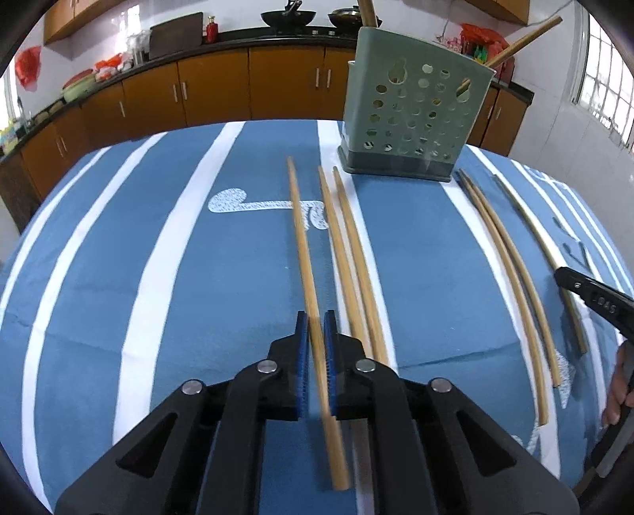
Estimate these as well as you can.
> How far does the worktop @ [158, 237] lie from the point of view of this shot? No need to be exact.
~16 centimeters
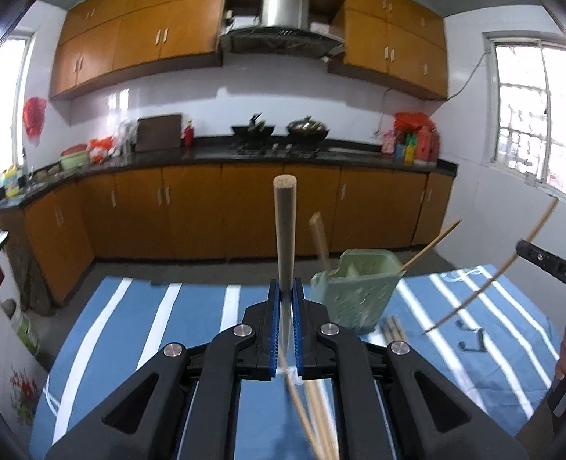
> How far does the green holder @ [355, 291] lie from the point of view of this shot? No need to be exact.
~31 centimeters
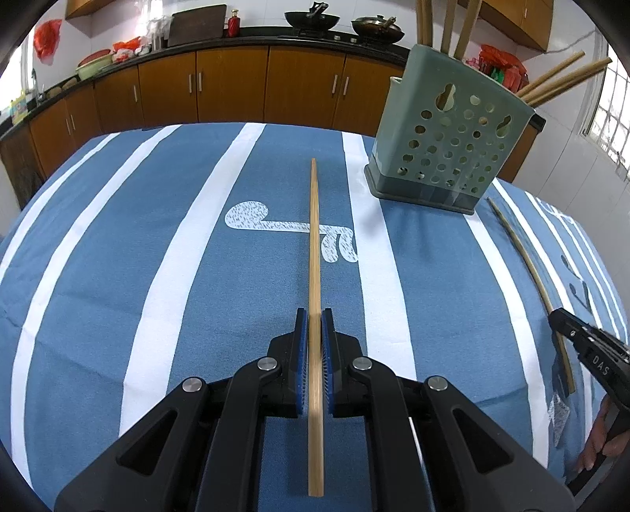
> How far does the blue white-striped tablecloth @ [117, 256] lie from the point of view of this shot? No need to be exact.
~14 centimeters
